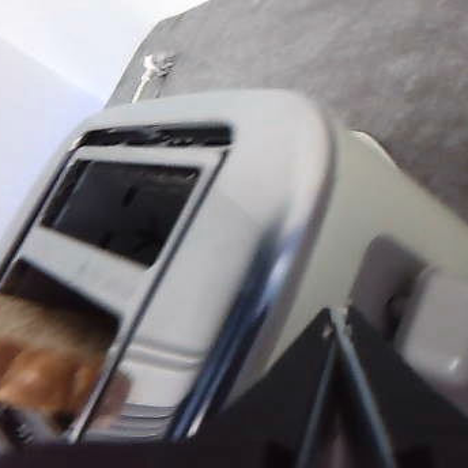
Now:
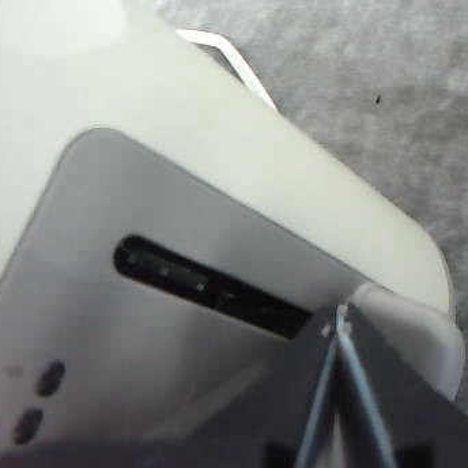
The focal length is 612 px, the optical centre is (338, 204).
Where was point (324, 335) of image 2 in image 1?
on the gripper
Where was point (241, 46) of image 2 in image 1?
[382, 142]
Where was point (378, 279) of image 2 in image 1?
out of view
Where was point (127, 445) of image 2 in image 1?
on the gripper
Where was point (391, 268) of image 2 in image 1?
out of view
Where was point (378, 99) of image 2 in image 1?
out of view
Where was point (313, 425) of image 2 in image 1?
on the gripper
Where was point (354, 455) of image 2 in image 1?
on the gripper
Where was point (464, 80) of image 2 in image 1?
out of view
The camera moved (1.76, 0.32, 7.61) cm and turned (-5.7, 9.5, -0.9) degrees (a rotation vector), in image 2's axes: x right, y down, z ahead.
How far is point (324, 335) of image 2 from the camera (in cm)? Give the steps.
In image 1: it moves with the camera, so can't triangulate
Depth ~ 11.3 cm
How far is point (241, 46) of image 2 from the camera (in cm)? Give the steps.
In image 1: (382, 142)
Lens distortion: small
With the camera's turn undone = (382, 142) rotated by (5.7, -9.5, 0.9) degrees = (282, 79)
Parallax in x = 282 - 241 = 41 px
Pixels from centre = 282 - 338 = -56 px
Depth = (focal length * move right - pixels from centre * move ahead) / parallax = (612 * 1.76 - (-56) * 7.61) / 41 = (1077.12 - (-426.16)) / 41 = 1503.28 / 41 = 36.7 cm
